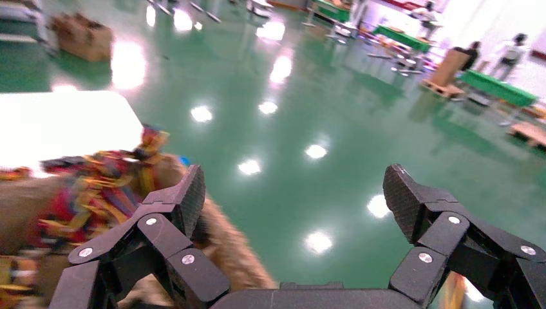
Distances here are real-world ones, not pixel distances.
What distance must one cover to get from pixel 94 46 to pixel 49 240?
8.276ft

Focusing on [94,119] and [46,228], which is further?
[94,119]

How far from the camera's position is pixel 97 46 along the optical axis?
7.470ft

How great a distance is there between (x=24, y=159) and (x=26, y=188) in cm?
45.5

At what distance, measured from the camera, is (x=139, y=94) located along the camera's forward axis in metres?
2.167

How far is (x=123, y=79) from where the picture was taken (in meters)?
2.273

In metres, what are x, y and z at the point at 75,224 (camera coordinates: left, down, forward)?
(0.203, 0.069, 0.283)

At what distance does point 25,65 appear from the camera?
6.683 ft

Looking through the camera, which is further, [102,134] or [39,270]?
[102,134]

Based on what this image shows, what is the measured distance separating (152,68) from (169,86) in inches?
13.77

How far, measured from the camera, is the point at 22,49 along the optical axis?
7.172ft

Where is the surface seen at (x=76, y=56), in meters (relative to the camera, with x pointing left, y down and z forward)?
(1.669, -0.852, 2.336)

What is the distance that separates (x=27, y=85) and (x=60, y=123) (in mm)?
1564

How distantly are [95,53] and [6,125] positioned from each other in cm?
194.8

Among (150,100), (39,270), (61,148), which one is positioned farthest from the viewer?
(150,100)

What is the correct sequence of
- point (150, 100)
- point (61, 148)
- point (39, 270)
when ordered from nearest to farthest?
point (39, 270) < point (61, 148) < point (150, 100)

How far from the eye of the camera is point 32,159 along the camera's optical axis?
649mm

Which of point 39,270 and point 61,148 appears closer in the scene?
point 39,270

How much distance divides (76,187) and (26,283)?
92mm

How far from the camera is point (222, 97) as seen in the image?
2.480 m

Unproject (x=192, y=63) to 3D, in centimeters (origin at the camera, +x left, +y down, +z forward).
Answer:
(85.1, -97.8, 290.5)

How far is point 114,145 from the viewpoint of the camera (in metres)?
0.769

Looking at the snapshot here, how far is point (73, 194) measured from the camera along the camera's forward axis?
28.0 cm
